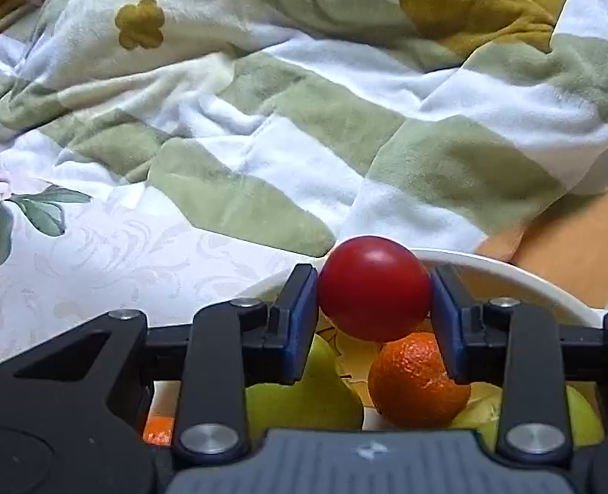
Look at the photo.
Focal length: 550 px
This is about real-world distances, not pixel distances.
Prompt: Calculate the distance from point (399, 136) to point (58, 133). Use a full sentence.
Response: Point (399, 136) and point (58, 133) sit about 38.8 centimetres from each other.

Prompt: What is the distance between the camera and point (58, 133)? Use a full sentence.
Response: The distance between the lens and point (58, 133) is 57.9 centimetres.

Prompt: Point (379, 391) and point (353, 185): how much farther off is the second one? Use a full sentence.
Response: The difference in camera distance, point (353, 185) minus point (379, 391), is 25.8 centimetres.

